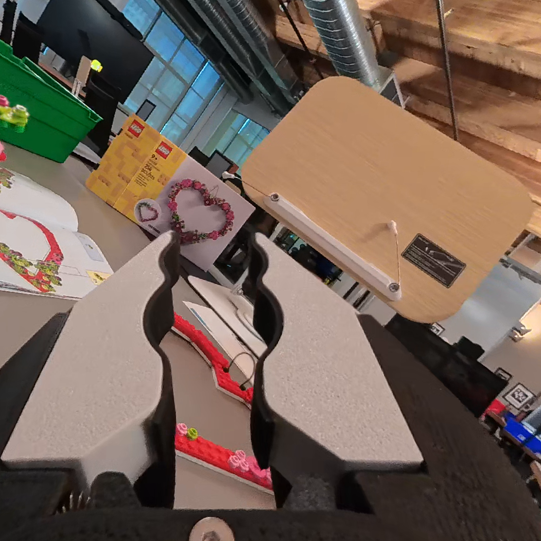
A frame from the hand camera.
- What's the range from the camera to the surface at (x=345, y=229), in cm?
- 55 cm from the camera.
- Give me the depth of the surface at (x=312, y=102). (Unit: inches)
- That's 23 in.
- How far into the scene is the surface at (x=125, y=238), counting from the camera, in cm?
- I'd estimate 52 cm.
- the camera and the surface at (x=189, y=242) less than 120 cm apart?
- Yes.
